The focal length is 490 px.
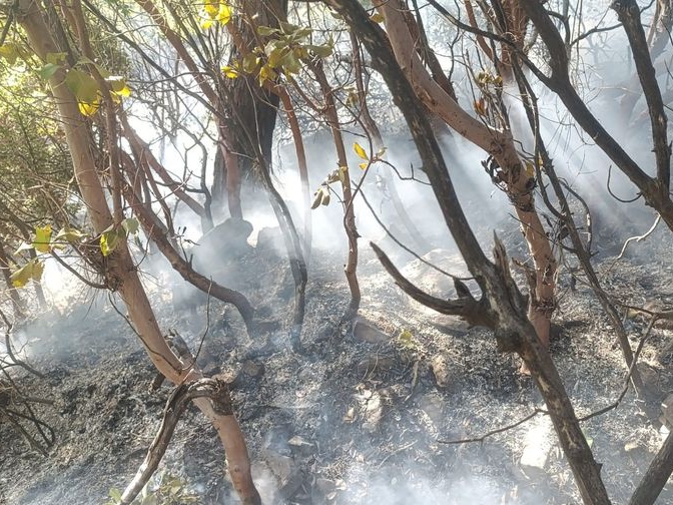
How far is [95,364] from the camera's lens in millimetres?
4989

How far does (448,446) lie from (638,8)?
258cm

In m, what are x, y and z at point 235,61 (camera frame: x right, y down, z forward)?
(-0.64, -1.22, 3.15)

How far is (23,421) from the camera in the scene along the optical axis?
454 cm

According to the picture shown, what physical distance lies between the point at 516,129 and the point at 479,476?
331cm

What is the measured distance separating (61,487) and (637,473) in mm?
3752

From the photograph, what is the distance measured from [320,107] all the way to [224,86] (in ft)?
3.52

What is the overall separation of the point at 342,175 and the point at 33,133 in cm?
299

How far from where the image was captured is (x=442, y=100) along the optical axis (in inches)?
83.5

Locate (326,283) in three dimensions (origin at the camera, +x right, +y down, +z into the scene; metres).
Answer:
(-0.09, 0.33, 5.26)

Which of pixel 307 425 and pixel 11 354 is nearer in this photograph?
pixel 307 425

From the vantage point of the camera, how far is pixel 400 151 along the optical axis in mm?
8906

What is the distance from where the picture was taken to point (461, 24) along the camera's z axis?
1.44 meters

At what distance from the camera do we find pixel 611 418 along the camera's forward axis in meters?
2.81

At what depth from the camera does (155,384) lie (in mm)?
2573

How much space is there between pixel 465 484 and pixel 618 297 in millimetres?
2015

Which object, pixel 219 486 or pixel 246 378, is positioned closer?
pixel 219 486

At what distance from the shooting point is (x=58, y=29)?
2044 millimetres

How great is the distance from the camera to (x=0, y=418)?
468 centimetres

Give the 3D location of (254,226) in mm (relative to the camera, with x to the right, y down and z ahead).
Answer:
(-1268, -401, 7735)

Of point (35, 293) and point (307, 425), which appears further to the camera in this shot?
point (35, 293)

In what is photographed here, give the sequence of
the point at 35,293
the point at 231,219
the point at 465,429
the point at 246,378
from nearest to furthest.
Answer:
the point at 465,429 → the point at 246,378 → the point at 231,219 → the point at 35,293

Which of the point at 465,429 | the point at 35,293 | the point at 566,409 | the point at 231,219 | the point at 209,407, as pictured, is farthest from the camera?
the point at 35,293
